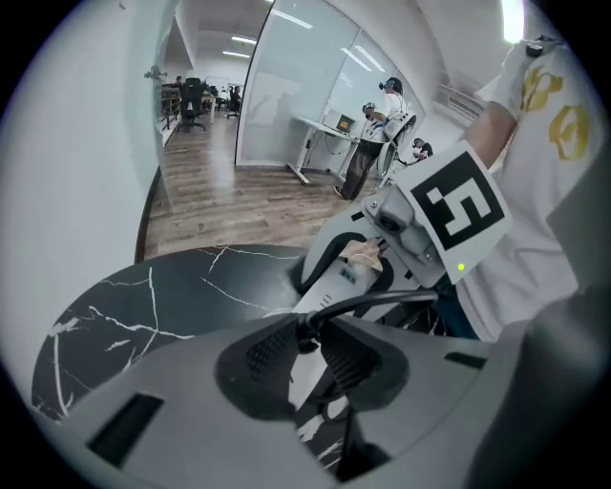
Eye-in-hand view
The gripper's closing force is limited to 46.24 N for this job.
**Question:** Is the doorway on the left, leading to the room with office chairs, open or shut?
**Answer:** Open

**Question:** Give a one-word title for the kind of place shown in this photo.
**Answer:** Office

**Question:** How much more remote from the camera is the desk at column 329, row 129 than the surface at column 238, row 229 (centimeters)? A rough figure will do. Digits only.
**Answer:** 45

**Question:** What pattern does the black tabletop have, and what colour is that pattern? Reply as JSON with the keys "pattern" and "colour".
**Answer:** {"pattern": "marble veins", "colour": "white"}

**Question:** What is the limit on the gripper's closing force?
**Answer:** The closing force is limited to 46.24 N.

